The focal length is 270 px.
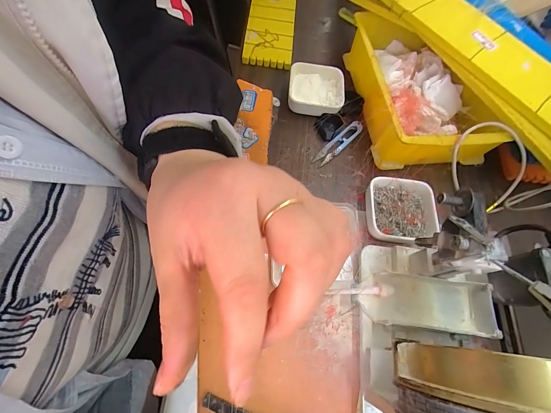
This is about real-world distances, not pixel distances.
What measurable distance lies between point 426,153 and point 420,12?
0.666 ft

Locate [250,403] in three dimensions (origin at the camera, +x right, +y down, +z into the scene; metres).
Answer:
(-0.024, 0.187, 0.255)

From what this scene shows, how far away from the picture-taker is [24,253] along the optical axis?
0.549ft

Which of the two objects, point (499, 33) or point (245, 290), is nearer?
point (245, 290)

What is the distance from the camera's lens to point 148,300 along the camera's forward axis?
1.131 ft

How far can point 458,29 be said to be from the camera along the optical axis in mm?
364

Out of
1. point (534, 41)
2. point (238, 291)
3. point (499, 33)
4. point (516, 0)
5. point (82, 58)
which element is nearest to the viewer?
point (238, 291)

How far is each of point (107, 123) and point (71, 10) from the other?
0.077 m

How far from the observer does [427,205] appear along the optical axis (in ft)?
1.147

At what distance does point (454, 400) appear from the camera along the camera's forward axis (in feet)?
0.413

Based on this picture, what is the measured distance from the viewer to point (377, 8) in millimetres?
415

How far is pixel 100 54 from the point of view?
0.177m

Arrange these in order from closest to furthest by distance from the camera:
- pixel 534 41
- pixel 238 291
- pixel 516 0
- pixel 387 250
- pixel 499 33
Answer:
pixel 238 291 → pixel 387 250 → pixel 499 33 → pixel 534 41 → pixel 516 0

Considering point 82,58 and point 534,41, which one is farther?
point 534,41

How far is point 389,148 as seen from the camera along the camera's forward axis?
0.361 meters

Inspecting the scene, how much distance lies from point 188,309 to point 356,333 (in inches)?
9.18

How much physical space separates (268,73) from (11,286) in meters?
0.426

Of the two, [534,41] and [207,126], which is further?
[534,41]

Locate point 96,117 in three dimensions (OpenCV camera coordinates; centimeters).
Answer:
(-14.7, -7.3, 22.1)

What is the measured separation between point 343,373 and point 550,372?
19.4 centimetres

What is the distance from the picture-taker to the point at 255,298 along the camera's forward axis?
0.326 feet

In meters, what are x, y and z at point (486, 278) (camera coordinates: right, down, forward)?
(0.218, 0.075, 0.278)
